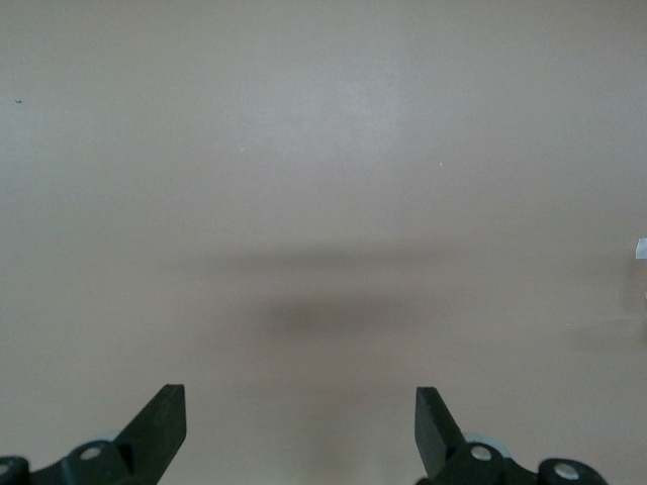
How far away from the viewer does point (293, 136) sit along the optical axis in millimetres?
540

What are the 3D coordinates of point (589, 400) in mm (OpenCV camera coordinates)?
(412, 241, 608)

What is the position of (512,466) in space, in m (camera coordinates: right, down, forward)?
(0.052, 0.062, 0.110)

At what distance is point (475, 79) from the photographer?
1.706 feet

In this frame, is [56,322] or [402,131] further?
[56,322]

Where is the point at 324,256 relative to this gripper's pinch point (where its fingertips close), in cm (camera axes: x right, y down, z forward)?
(0.6, -4.9, 40.8)

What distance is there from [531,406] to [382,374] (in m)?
0.242

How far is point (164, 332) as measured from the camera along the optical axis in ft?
1.976

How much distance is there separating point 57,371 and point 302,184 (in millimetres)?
494

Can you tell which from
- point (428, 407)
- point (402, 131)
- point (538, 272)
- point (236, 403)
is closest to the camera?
point (428, 407)

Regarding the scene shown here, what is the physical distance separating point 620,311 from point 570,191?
0.661 feet

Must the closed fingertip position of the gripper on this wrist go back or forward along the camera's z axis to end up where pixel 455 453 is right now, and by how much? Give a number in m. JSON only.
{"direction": "back", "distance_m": 0.055}

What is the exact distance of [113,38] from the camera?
520 millimetres

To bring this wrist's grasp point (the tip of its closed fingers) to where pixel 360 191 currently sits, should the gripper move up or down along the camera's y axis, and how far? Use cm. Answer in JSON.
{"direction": "up", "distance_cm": 14.0}

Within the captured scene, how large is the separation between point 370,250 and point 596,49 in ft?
1.304

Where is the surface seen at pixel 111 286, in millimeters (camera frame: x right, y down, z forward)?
(-325, 60, 589)

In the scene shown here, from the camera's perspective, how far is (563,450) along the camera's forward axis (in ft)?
2.051

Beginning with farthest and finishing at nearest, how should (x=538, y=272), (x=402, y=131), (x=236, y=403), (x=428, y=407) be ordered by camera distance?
(x=236, y=403) > (x=538, y=272) > (x=402, y=131) > (x=428, y=407)

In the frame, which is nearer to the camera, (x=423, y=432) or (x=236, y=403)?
(x=423, y=432)

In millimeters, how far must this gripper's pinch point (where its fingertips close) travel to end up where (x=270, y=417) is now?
515

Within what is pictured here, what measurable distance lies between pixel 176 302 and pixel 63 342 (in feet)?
0.648

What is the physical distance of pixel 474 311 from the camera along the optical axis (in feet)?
1.916

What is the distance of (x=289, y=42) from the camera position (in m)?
0.516

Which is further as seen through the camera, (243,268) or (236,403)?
(236,403)

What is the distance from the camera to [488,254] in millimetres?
567

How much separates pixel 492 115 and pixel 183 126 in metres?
0.424

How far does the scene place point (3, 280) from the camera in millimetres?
591
